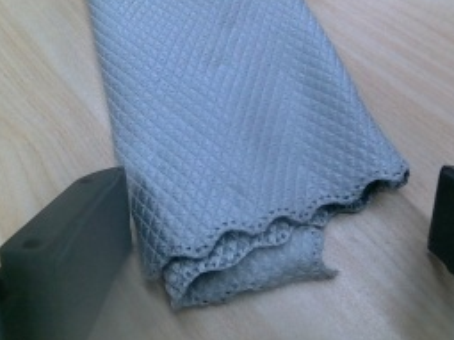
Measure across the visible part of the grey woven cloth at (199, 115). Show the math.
Real size ≈ 7.1 cm
Endpoints: (114, 135), (349, 82)
Size in the image = √((349 − 114)² + (135 − 82)²) = 241 px
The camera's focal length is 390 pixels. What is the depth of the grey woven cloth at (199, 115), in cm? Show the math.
Depth = focal length × real size ÷ size in the image = 390 × 7.1 ÷ 241 = 11.5 cm
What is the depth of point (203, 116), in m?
0.11
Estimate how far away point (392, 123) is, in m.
0.12
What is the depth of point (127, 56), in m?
0.12
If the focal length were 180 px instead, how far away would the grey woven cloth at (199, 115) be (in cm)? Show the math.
Depth = focal length × real size ÷ size in the image = 180 × 7.1 ÷ 241 = 5.3 cm
